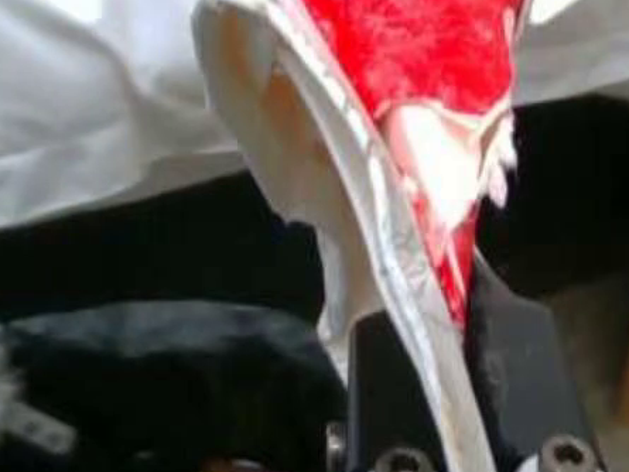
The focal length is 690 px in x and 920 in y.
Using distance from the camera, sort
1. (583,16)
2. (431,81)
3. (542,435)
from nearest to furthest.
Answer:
(542,435), (431,81), (583,16)

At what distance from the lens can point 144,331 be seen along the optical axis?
318mm

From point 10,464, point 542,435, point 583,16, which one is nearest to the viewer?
point 542,435

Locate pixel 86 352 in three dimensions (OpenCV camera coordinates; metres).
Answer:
(-0.100, 0.039, 0.312)

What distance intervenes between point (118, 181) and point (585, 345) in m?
0.743

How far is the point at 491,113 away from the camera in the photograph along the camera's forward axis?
0.116 m

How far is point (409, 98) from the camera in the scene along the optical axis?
0.115 meters

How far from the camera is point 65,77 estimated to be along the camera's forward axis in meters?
0.507

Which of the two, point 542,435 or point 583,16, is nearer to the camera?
point 542,435

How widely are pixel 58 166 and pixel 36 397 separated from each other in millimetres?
246

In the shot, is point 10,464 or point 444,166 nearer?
point 444,166

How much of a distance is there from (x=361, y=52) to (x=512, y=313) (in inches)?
1.64

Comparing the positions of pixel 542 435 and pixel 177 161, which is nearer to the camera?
pixel 542 435

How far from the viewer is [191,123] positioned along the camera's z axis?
56.7 cm

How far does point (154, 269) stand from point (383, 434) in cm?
68.6

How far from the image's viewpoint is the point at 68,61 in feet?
1.653

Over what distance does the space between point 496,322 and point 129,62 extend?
45.0cm

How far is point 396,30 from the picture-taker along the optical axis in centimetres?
11.7

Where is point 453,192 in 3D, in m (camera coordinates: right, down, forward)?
(0.023, -0.005, 0.113)

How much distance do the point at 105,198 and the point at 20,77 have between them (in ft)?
0.313

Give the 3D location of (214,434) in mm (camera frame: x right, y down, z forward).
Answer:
(-47, 71, 326)

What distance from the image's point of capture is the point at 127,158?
1.825ft

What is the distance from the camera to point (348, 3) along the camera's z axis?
11.7cm
